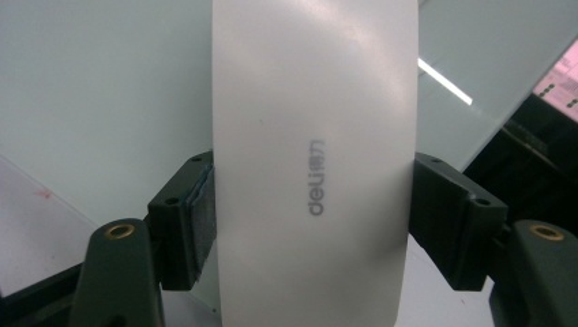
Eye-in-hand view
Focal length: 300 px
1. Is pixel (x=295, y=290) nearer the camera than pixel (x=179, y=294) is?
yes
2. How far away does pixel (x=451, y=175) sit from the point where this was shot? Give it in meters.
0.082 meters
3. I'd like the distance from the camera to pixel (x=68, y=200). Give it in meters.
0.143 meters
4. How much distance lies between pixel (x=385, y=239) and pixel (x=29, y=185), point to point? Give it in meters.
0.160 meters
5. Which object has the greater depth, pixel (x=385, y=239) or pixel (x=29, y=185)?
pixel (x=29, y=185)
